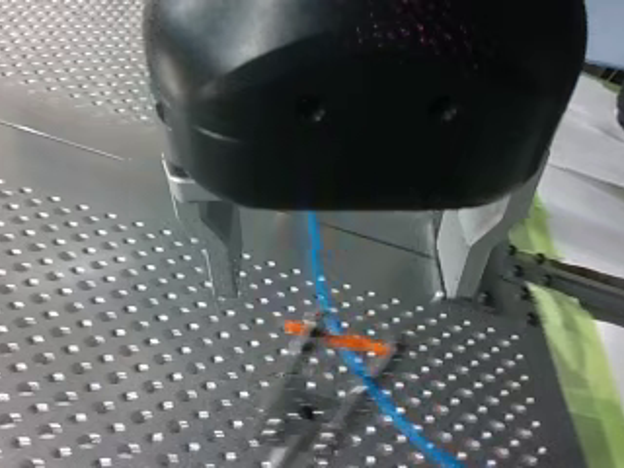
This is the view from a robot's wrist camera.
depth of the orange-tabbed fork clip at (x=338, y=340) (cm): 39.9
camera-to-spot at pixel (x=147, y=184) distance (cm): 46.1
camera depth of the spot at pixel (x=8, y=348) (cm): 31.8
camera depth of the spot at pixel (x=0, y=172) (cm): 41.9
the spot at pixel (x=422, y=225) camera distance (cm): 54.5
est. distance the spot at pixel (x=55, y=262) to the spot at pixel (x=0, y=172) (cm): 9.7
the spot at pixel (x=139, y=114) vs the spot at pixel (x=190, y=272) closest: spot at pixel (x=190, y=272)
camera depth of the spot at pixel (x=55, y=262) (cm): 37.3
